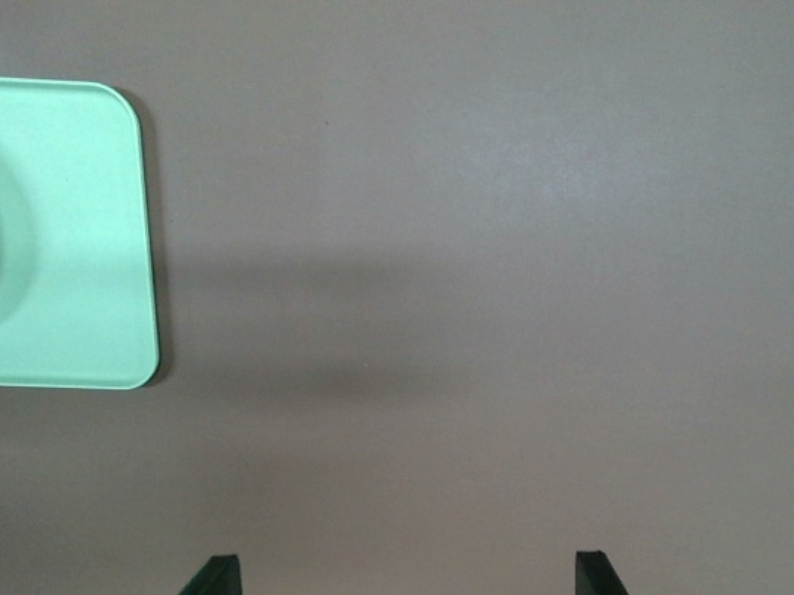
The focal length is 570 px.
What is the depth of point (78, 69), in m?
0.469
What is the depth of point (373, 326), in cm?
52.6
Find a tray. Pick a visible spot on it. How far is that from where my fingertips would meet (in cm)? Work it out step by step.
Where the fingertips would meet: pixel (409, 561), depth: about 16.4 cm
Tray: pixel (63, 290), depth: about 51.2 cm
Forward = object depth - fingertip depth = 51.2 - 16.4 = 34.8 cm
Right of the fingertips: about -33.7 cm
Down from the fingertips: about -11.9 cm
Total distance = sqrt(forward^2 + right^2 + down^2) = sqrt(34.8^2 + (-33.7)^2 + (-11.9)^2) = 49.9 cm
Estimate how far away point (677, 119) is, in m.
0.483
